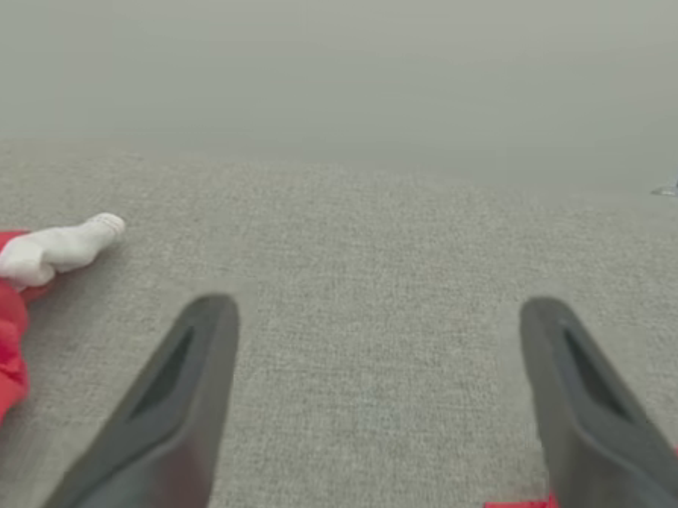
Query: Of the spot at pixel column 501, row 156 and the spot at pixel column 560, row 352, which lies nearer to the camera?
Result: The spot at pixel column 560, row 352.
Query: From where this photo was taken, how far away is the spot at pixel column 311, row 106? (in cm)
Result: Approx. 69cm.
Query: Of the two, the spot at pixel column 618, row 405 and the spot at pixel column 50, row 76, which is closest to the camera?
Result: The spot at pixel column 618, row 405.
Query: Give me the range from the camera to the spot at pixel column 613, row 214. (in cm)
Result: Approx. 37cm.
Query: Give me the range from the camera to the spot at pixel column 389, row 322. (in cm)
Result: Approx. 27cm.
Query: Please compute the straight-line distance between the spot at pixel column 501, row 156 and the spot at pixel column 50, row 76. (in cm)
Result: Approx. 42cm.
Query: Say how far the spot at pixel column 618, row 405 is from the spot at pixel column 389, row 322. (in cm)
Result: Approx. 19cm.
